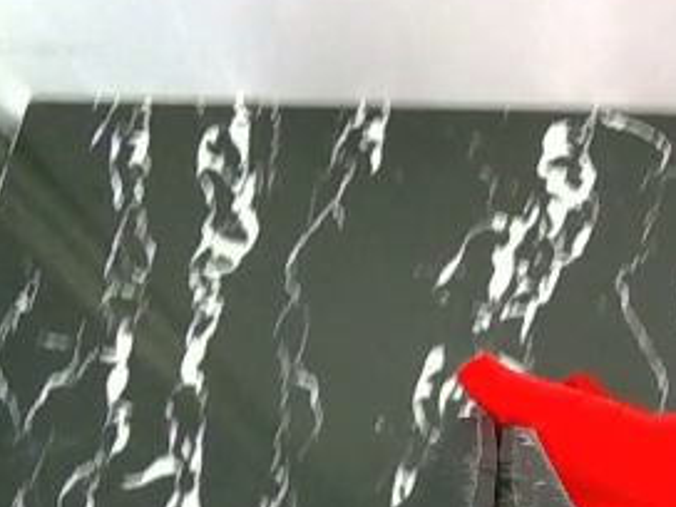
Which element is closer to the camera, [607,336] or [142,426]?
[607,336]

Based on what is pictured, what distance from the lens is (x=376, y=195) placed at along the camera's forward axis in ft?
1.497

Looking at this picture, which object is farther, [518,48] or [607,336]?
[518,48]

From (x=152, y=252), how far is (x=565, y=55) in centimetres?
20.7

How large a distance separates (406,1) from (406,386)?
160 mm

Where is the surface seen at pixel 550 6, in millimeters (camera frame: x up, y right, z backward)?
(102, 87, -397)

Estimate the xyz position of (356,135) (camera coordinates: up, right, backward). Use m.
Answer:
(0.056, 0.010, -0.475)

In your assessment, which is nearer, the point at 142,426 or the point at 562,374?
the point at 562,374

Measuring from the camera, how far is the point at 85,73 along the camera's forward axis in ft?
1.643

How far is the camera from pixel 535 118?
458mm

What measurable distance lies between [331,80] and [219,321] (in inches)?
4.92

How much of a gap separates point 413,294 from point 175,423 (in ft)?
0.377

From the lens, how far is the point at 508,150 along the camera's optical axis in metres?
0.452

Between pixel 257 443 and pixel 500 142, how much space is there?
17.7 cm

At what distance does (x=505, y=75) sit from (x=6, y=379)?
0.852 feet

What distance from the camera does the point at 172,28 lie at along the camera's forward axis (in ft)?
1.501

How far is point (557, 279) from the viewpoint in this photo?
0.415m

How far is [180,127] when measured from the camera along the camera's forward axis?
1.638 ft

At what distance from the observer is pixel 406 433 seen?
397 millimetres

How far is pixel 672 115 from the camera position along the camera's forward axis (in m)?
0.442

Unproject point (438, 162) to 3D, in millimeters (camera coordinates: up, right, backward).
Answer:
(42, 48, -457)
